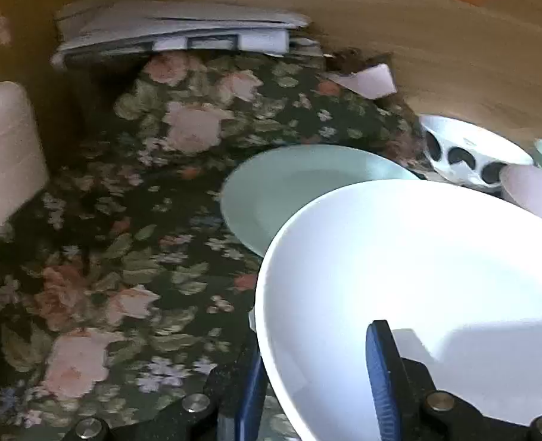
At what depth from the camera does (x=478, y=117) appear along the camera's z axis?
0.429m

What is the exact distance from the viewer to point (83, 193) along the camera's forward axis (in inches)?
11.05

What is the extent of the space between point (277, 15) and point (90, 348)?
313 mm

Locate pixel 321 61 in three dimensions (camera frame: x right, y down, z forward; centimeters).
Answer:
(4.5, -15.3, 32.7)

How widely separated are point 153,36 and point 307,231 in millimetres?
226

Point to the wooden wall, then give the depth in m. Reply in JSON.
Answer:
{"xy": [499, 52], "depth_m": 0.369}

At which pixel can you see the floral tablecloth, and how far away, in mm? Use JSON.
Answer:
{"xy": [94, 273], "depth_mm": 248}

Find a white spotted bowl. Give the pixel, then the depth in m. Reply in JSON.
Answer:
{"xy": [463, 150], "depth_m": 0.320}

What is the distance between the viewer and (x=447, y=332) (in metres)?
0.137

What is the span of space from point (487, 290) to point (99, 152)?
1.088ft

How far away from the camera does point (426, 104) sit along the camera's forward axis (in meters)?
0.432

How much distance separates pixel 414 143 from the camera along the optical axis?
396 mm

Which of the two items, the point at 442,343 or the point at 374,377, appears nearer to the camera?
the point at 374,377

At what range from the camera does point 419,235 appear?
0.571 feet

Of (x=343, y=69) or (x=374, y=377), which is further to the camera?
(x=343, y=69)

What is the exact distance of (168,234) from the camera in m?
0.279

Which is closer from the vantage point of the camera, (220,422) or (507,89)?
(220,422)

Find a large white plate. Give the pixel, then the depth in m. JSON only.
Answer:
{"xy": [469, 326], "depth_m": 0.139}

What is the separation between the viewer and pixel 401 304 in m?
0.146

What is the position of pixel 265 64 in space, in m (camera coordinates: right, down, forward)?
(-0.008, -0.140, 0.307)

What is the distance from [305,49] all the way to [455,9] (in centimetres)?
21.3

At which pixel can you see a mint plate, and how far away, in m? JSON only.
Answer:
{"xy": [284, 189], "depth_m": 0.333}
